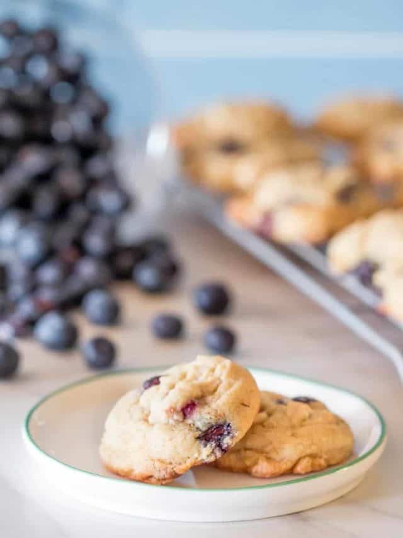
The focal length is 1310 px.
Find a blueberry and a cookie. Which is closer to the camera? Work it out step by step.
Blueberry: at (55, 331), depth ≈ 66.4 cm
Cookie: at (179, 420), depth ≈ 50.0 cm
Comparison: 50.0 < 66.4
Answer: cookie
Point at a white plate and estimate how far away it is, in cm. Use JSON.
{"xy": [202, 485], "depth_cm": 50.4}
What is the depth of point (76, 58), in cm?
81.3
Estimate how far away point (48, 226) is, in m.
0.77
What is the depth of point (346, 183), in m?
0.79
